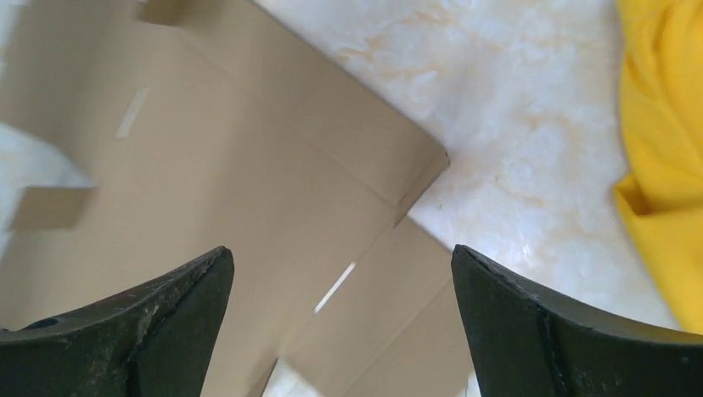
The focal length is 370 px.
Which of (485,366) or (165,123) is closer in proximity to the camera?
(485,366)

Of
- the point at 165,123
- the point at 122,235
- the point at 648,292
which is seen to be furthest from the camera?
the point at 122,235

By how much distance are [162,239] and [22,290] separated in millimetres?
219

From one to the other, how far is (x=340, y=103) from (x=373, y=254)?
0.125m

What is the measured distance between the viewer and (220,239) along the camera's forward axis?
340mm

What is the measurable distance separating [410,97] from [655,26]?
0.150 meters

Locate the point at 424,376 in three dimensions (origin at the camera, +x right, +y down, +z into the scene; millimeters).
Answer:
(62, 149, 305)

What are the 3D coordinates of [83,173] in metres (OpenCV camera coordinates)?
(-0.276, -0.026, 0.374)

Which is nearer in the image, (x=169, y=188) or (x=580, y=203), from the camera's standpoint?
(x=580, y=203)

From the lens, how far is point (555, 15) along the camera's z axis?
0.812ft

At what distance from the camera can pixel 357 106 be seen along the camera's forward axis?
0.291 m

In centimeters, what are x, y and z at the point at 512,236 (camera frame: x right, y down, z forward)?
(12.0, 2.8, 27.3)

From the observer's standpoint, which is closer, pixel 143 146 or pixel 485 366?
pixel 485 366

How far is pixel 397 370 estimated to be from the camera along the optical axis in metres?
0.310

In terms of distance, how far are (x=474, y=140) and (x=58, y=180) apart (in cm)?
41.8

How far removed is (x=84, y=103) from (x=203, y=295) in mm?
352

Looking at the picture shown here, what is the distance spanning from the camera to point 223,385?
36.1 centimetres

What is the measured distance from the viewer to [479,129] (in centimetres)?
27.0

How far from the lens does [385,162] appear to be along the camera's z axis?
11.44 inches

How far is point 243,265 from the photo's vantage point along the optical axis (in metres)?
0.337

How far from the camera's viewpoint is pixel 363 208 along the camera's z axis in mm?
300

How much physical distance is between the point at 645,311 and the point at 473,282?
217mm

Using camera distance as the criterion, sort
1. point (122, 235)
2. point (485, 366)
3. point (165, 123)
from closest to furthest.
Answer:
point (485, 366) → point (165, 123) → point (122, 235)
